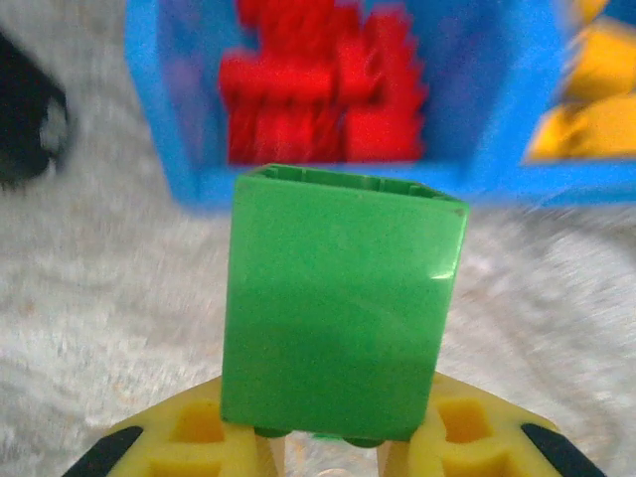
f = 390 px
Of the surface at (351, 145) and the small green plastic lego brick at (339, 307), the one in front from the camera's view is the small green plastic lego brick at (339, 307).
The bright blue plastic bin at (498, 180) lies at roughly 7.5 inches from the camera.
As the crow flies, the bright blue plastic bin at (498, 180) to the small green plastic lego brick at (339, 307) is 6.3 inches.
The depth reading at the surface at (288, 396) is 2.5 inches.
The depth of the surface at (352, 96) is 8.9 inches.
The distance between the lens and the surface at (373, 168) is 7.9 inches.
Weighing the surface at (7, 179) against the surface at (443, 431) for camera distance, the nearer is the surface at (443, 431).
